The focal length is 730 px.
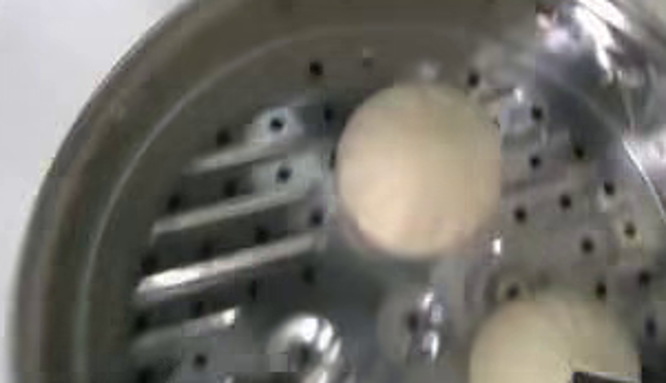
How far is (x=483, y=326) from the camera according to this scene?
32.2cm

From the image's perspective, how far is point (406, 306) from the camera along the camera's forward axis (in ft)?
1.070

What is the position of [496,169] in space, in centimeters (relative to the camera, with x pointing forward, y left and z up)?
(30.7, -7.1, 0.9)

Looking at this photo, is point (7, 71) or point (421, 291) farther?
point (7, 71)

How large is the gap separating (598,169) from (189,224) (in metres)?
0.196

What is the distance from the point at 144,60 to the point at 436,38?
5.75 inches

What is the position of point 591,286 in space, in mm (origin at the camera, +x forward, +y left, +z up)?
(335, -124, -46)

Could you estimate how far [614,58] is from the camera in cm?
31.0

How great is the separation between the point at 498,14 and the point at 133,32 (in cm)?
26.3

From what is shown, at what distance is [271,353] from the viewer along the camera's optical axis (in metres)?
0.318

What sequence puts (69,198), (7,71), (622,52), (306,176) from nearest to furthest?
(69,198), (622,52), (306,176), (7,71)

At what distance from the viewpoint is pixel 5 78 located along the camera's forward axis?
0.479 metres

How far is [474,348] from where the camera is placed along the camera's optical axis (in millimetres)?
317

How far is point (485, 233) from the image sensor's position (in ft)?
1.100

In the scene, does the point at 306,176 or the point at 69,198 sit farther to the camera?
the point at 306,176

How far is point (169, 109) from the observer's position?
1.049ft

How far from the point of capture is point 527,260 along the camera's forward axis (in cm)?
33.4

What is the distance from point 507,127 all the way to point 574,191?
4.5 cm

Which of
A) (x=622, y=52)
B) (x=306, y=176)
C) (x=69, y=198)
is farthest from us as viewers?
(x=306, y=176)

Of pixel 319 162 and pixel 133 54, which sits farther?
pixel 319 162

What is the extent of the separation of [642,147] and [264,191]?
182 millimetres

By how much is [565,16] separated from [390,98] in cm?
8.4

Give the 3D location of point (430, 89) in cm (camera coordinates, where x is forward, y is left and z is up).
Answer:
(31.3, -4.3, 4.4)
